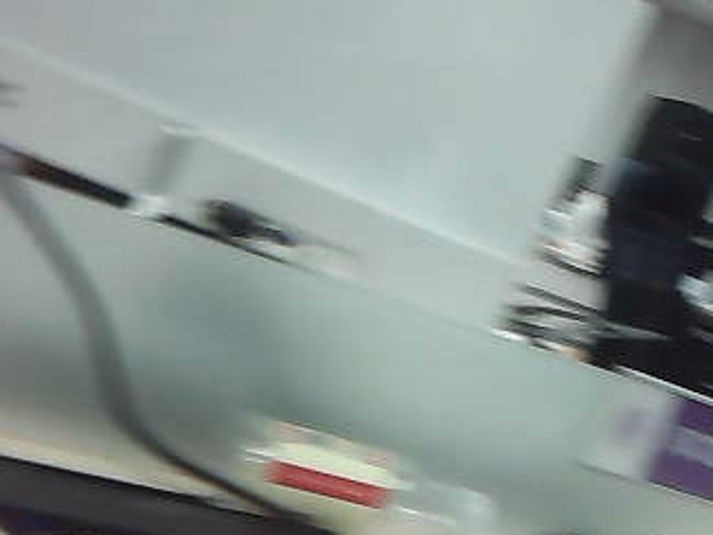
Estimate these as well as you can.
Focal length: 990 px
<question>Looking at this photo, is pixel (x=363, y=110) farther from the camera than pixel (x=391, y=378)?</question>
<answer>Yes</answer>
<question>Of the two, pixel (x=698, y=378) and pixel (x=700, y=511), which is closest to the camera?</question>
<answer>Pixel (x=700, y=511), it seems.</answer>
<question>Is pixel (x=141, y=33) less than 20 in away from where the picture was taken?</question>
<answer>No</answer>
